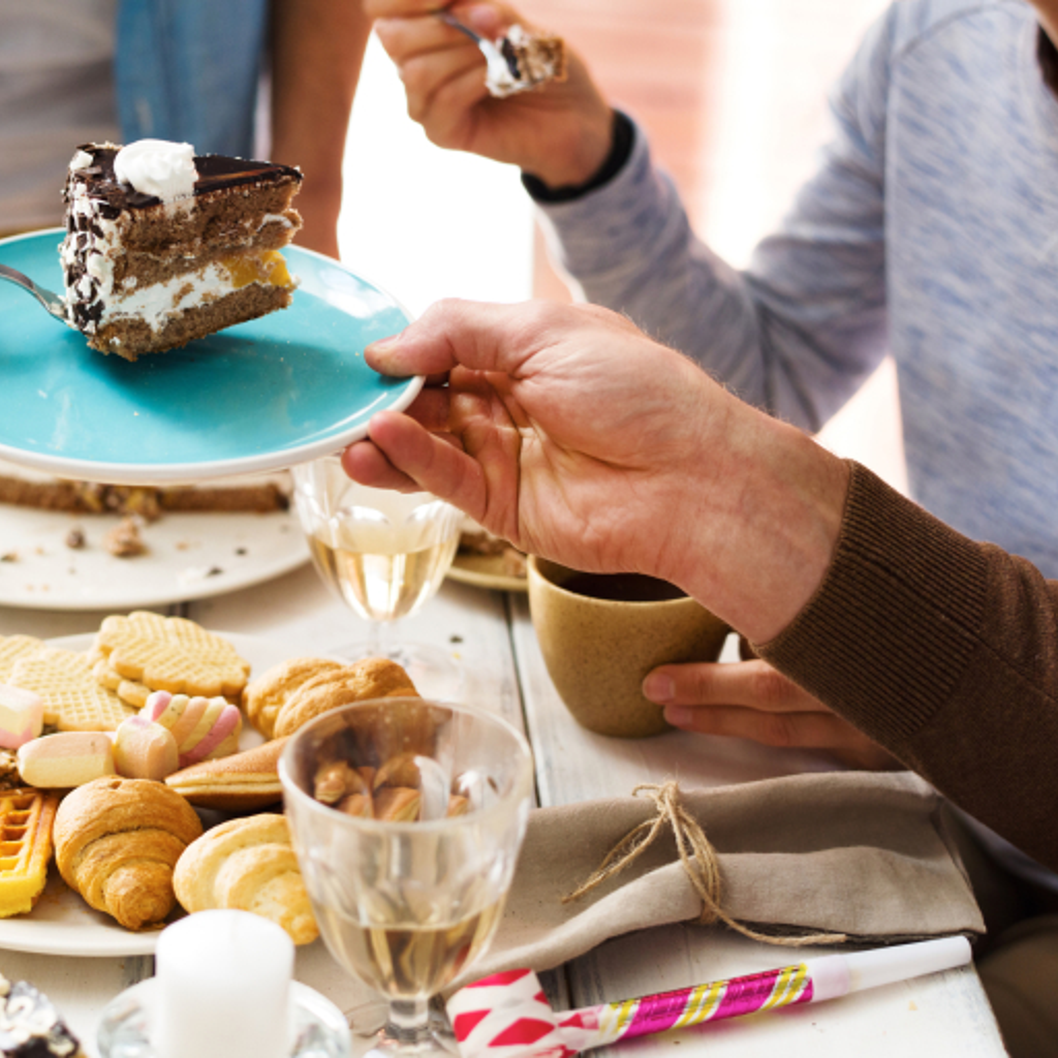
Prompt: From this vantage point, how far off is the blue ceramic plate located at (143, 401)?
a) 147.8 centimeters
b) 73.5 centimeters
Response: b

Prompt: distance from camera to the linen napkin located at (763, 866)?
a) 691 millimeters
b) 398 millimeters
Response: a

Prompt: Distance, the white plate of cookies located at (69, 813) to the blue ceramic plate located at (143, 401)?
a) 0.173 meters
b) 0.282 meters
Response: a

